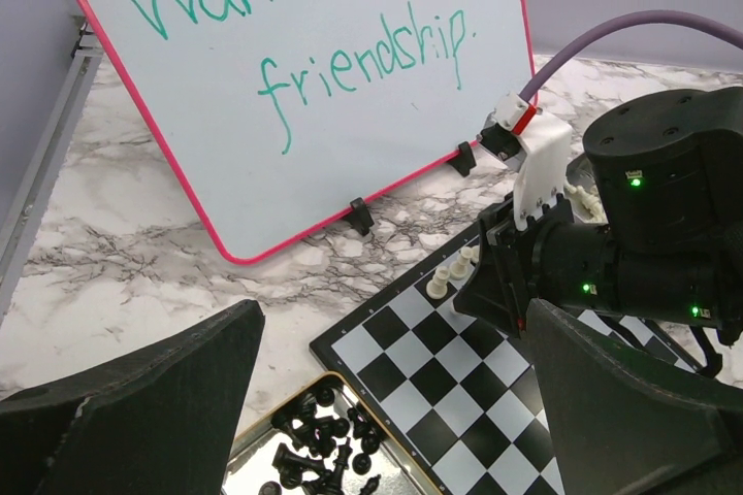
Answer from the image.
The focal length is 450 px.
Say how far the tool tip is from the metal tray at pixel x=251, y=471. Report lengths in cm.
26.5 centimetres

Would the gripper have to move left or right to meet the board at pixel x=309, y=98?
left

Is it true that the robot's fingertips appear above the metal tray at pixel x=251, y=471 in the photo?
yes

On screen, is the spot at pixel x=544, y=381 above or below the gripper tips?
below

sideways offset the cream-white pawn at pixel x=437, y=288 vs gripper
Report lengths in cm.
2.9 centimetres to the right

